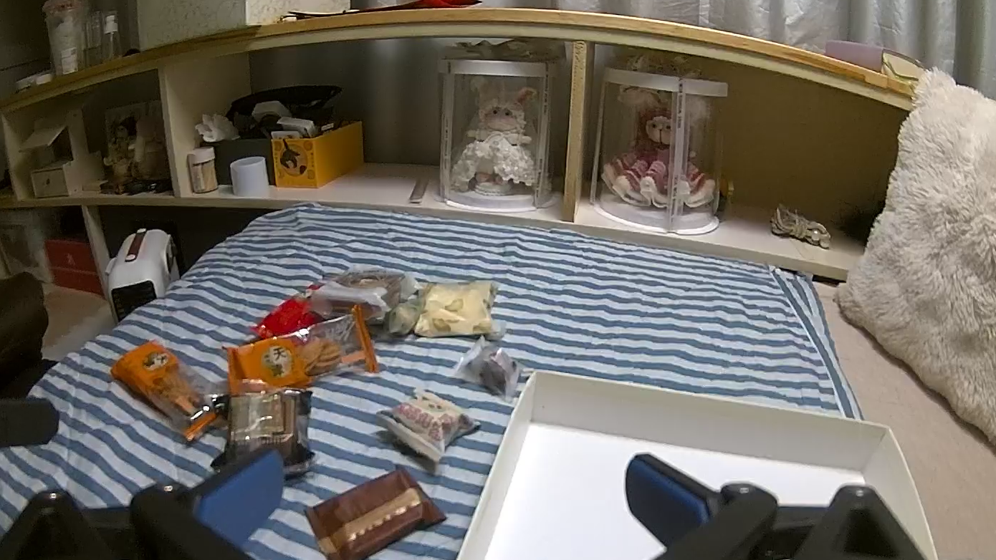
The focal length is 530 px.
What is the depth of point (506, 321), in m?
0.537
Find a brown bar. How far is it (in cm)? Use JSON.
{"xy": [375, 516], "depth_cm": 34.0}
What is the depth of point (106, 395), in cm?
40.5
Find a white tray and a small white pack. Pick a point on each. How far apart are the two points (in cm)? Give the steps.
White tray: pixel (887, 441), depth ≈ 32.5 cm
Small white pack: pixel (427, 420), depth ≈ 39.5 cm
Difference across the image ≈ 37.8 cm
Depth difference = 39.5 − 32.5 = 7.0 cm
Distance = √(difference across the image² + depth difference²) = √(37.8² + 7.0²) = 38.4 cm
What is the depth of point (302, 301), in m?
0.515
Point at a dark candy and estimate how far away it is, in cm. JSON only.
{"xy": [493, 367], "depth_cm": 45.8}
